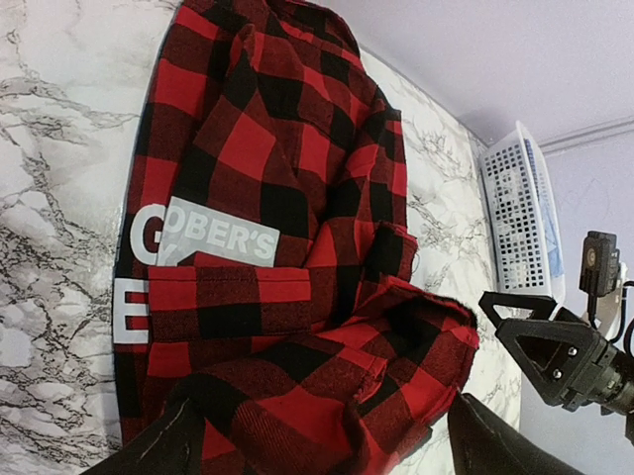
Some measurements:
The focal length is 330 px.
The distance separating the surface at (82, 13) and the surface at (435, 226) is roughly forty-three centimetres.
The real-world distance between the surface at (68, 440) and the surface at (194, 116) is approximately twenty-two centimetres.
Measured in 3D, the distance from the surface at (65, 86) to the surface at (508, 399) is seventy-eight centimetres.
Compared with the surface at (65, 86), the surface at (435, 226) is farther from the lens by twenty-six centimetres.
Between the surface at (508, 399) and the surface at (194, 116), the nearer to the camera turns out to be the surface at (194, 116).
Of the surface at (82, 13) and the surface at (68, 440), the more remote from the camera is the surface at (82, 13).
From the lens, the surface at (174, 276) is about seventeen centimetres away.
